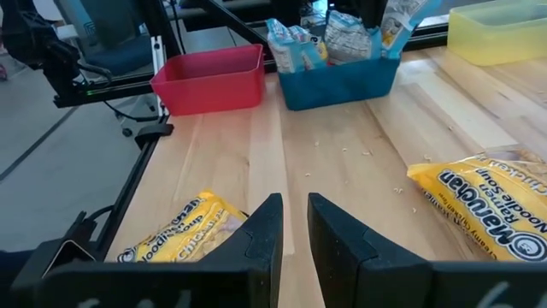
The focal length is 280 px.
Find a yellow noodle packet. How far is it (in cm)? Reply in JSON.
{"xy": [209, 219], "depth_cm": 25.6}
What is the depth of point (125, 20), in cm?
222.1
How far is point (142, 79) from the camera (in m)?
0.614
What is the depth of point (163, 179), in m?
0.367
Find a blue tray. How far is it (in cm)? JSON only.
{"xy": [357, 80], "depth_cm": 42.9}
